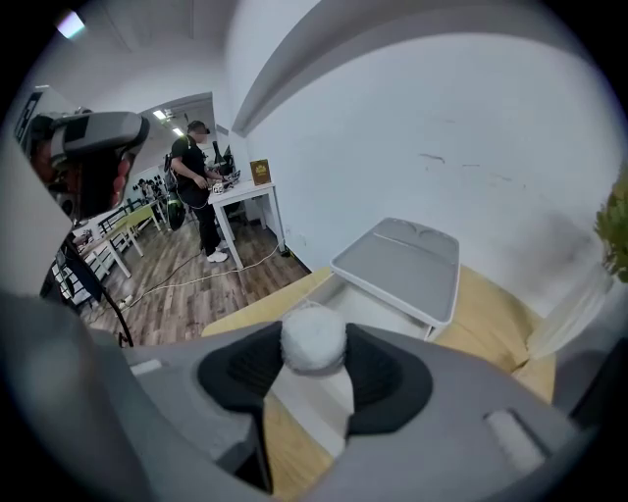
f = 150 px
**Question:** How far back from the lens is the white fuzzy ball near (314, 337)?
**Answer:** 3.4 in.

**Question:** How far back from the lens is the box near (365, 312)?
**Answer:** 9.7 in.

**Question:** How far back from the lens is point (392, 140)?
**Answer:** 14.5 in.

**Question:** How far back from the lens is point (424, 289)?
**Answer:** 7.4 in.

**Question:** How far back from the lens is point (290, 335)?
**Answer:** 3.4 in.

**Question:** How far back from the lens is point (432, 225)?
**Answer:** 14.8 in.

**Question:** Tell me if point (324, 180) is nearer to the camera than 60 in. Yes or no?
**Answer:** yes

